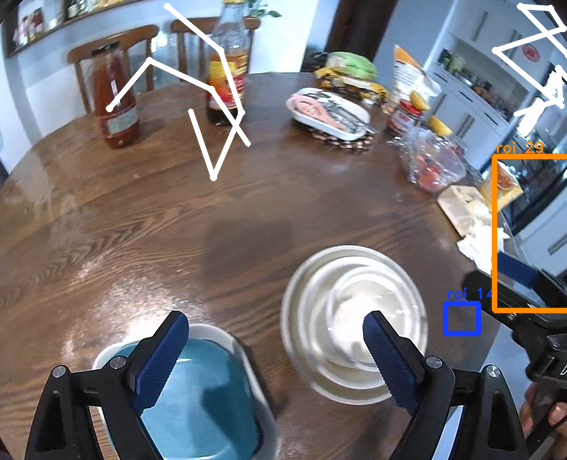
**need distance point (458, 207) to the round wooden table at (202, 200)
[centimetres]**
The distance is about 42.6 centimetres.

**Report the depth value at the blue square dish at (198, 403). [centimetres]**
About 14.0 centimetres from the camera.

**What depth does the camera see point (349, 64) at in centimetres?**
Its depth is about 53.3 centimetres.

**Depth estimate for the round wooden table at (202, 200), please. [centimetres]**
I'd say 28.4 centimetres.

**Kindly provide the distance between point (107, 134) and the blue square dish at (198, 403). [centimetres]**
38.7 centimetres or so.

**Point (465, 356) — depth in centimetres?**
I'd estimate 22.6 centimetres.

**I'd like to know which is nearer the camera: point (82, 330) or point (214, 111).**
Point (82, 330), it seems.

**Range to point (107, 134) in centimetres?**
Estimated at 27.8 centimetres.

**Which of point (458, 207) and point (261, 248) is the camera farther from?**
That's point (458, 207).

